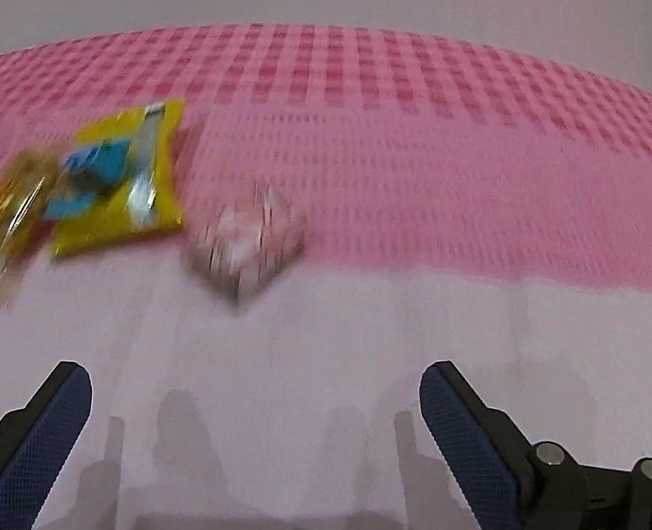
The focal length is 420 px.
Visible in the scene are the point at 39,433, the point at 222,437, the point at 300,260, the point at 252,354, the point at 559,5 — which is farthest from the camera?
the point at 559,5

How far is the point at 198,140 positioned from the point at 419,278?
0.501 ft

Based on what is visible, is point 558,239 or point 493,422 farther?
point 558,239

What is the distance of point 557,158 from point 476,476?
244 mm

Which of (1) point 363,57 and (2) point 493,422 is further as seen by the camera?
(1) point 363,57

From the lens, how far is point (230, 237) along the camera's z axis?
0.166 metres

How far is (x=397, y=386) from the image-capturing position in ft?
0.508

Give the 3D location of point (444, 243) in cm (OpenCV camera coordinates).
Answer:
(5.8, -1.0, 20.0)

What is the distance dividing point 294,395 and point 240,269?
52 mm

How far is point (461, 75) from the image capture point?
1.034 feet

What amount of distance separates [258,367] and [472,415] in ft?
0.298

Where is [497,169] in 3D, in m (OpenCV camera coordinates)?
(0.106, -0.056, 0.239)

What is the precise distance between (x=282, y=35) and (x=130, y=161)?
0.758 feet

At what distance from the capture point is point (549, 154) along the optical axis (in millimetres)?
255

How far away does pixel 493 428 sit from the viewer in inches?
3.19

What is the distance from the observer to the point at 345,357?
0.161 metres

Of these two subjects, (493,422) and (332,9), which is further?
(332,9)

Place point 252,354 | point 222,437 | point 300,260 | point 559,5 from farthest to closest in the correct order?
point 559,5, point 300,260, point 252,354, point 222,437

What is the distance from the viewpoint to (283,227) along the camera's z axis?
0.175 meters

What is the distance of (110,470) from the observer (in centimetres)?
12.4

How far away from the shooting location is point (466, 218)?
21.2cm

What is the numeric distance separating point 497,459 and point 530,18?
42.7 cm

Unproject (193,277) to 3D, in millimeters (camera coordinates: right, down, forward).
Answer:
(-57, 6, 179)
